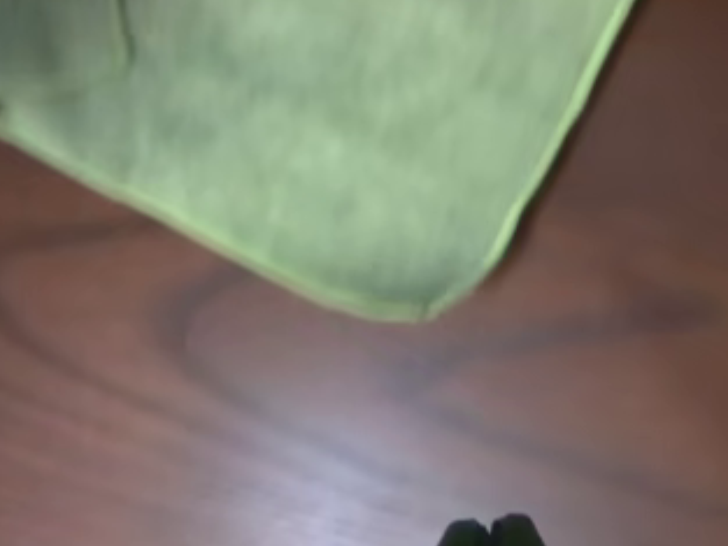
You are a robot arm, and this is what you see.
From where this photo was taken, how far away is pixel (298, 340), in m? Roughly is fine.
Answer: Approx. 0.28 meters.
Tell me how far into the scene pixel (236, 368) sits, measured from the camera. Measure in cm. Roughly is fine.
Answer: Approx. 29 centimeters.
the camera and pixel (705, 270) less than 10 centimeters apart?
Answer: No.
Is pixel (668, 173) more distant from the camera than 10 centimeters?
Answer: Yes.
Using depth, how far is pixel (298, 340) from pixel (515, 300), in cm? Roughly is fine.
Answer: Approx. 8 centimeters.
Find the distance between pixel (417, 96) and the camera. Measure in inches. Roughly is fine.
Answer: Approx. 11 inches.
